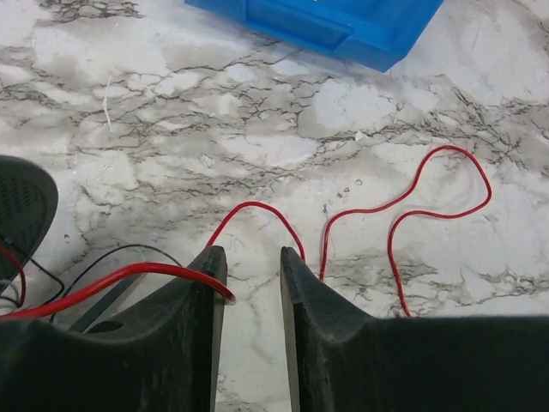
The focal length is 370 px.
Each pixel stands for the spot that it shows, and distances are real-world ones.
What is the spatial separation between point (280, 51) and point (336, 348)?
28.1 centimetres

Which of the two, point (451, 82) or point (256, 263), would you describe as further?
point (451, 82)

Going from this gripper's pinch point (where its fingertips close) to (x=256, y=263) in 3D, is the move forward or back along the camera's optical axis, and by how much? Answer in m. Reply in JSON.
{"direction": "forward", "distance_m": 0.139}

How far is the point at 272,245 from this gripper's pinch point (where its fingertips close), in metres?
0.141

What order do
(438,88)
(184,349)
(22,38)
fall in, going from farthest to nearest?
(438,88) > (22,38) > (184,349)

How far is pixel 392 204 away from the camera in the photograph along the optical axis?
0.994ft

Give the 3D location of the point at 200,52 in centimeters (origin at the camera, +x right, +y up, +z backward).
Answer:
(-5.6, 11.5, -27.9)

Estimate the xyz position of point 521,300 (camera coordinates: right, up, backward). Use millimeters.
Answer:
(218, -83, -329)

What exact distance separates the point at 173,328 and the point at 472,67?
33.9 centimetres

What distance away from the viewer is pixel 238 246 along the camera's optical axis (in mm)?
285

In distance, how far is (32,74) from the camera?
25.9cm

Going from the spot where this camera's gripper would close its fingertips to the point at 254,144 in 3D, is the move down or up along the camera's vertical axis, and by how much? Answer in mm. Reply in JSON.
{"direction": "up", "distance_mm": 67}

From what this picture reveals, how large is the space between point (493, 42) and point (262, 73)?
0.670 feet

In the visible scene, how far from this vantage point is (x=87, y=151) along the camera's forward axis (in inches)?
10.45

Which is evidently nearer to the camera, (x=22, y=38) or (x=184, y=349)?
(x=184, y=349)

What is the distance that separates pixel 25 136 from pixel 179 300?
240mm

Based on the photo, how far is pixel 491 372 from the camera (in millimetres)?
31

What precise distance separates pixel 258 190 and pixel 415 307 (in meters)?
0.163

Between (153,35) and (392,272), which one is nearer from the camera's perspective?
(153,35)

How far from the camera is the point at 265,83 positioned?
288mm

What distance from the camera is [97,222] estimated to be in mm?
267

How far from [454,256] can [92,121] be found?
307 mm

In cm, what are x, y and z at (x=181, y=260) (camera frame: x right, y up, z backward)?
(-7.0, -4.1, -27.8)

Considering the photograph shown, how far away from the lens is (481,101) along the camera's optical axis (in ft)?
1.051

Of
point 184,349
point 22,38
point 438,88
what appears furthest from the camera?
point 438,88

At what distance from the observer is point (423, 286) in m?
0.312

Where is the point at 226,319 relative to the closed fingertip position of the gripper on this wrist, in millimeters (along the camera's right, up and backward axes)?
(-28, -67, -135)
